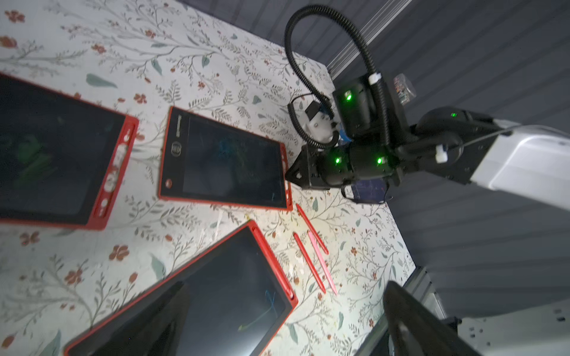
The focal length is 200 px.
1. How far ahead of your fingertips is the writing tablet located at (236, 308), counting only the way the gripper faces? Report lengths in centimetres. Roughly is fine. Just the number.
10
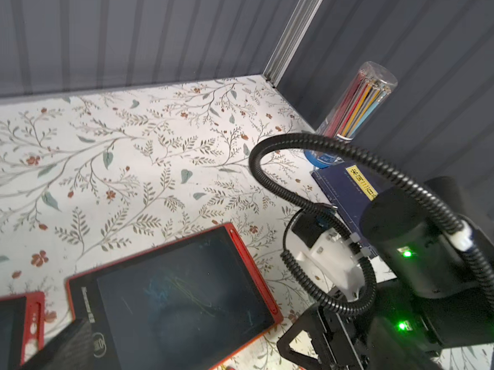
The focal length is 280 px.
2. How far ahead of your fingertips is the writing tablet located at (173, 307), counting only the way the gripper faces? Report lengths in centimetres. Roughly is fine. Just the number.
16
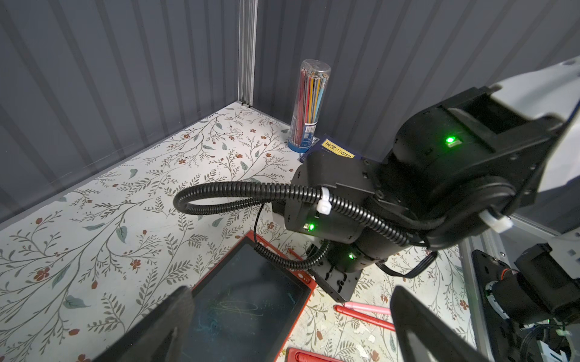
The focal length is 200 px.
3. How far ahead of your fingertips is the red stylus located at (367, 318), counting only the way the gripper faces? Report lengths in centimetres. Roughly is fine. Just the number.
12
